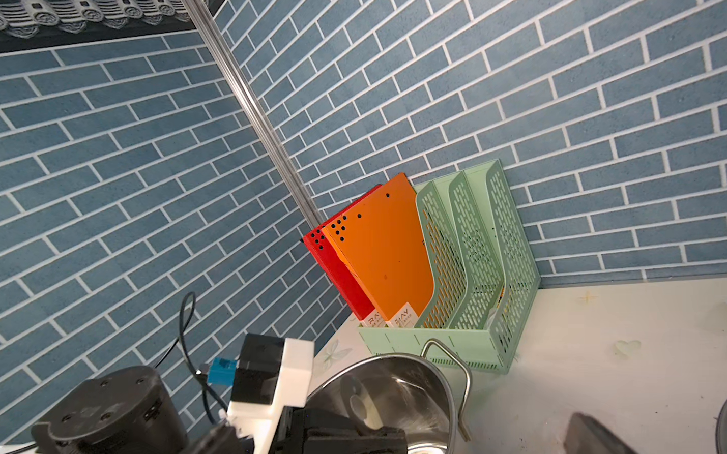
The estimated depth of the spot at column 253, row 417 from the camera is twenty-four centimetres.
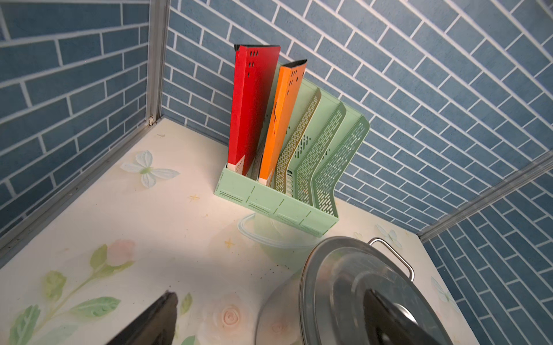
The estimated depth of the spot at column 193, row 87 from the camera is fifty-nine centimetres.
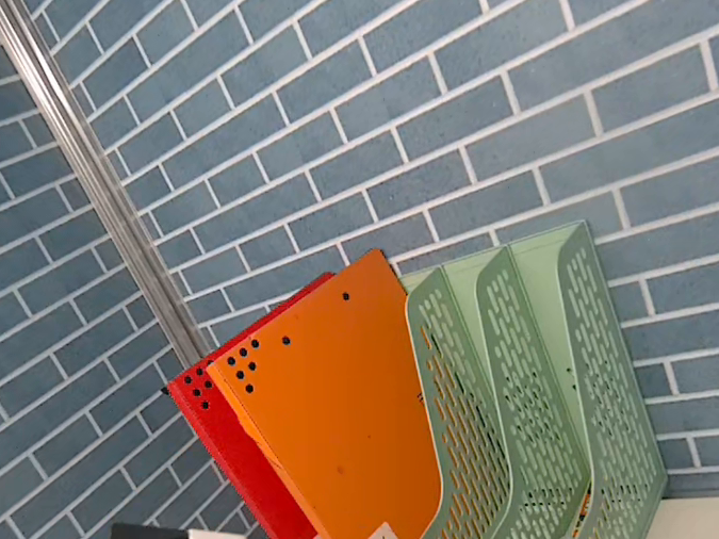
The estimated depth of the spot at column 212, row 405 from the camera is seventy-two centimetres.
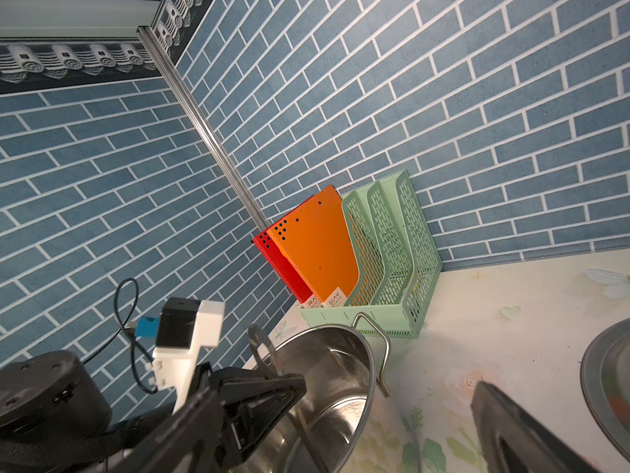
The estimated depth of the spot at column 333, row 309 from the camera is sixty-six centimetres.
